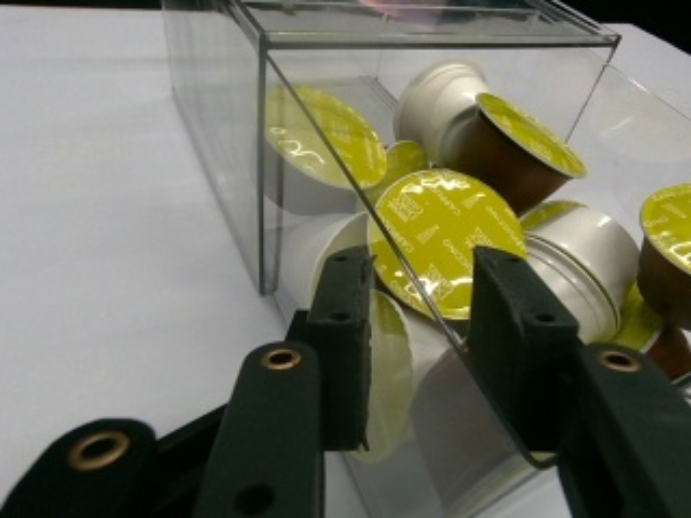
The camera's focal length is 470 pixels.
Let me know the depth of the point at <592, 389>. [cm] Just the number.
6.3
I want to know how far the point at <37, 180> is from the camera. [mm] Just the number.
247
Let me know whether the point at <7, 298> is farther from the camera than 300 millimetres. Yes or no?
No.
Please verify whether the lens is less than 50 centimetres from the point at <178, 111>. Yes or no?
Yes.
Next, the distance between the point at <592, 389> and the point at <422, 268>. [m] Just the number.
0.081
